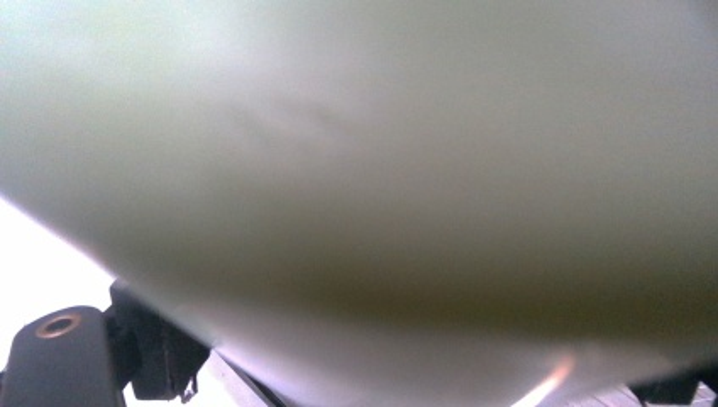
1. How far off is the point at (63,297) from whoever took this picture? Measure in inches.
8.2 inches
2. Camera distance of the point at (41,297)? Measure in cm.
20.8 centimeters
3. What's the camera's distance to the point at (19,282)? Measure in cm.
21.4 centimeters
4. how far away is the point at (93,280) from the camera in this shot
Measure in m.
0.214 meters
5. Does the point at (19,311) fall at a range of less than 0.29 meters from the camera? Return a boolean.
true
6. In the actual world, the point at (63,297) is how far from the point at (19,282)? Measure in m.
0.032 meters
